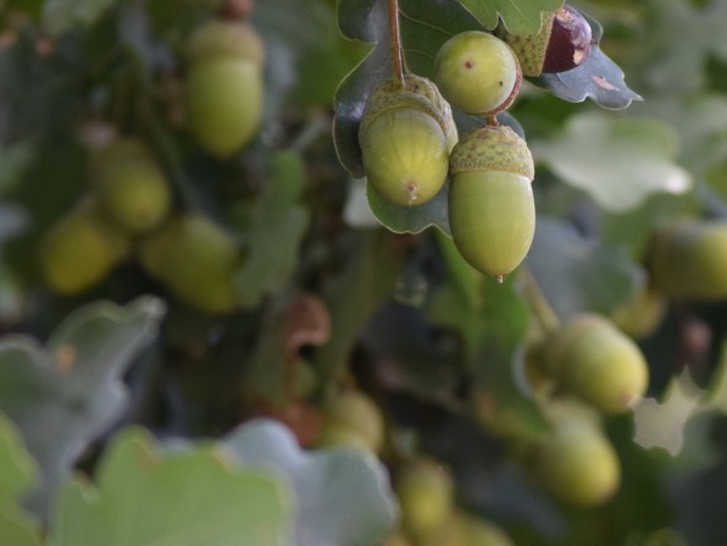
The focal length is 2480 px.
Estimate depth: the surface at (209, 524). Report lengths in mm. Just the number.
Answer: 406
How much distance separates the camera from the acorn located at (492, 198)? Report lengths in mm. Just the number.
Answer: 412
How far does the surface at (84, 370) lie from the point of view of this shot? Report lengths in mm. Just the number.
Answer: 468
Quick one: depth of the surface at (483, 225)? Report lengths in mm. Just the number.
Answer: 413
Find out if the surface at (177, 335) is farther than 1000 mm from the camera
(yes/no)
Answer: no
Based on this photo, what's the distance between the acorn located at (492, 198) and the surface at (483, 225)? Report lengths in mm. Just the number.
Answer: 5
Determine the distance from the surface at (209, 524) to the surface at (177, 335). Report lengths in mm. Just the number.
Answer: 218
